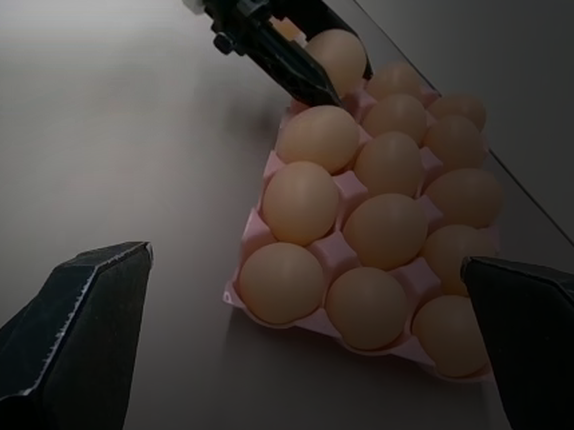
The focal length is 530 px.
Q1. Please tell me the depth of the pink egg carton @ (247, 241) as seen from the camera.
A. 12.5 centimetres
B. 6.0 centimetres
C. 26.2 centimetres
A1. C. 26.2 centimetres

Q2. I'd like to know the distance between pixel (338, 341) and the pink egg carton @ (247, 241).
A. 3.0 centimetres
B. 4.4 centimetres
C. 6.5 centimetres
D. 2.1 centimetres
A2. C. 6.5 centimetres

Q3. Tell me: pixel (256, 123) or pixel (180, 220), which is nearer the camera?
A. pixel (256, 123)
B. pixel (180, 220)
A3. B. pixel (180, 220)

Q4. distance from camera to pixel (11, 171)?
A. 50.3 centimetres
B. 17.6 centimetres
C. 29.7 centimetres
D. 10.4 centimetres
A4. C. 29.7 centimetres

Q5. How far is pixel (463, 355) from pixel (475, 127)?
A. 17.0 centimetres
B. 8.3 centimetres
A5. A. 17.0 centimetres

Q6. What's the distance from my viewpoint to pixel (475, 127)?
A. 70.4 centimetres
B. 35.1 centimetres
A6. B. 35.1 centimetres

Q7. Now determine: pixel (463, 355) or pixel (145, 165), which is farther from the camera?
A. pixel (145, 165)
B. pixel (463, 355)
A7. A. pixel (145, 165)

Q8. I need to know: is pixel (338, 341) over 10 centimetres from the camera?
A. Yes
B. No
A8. A. Yes

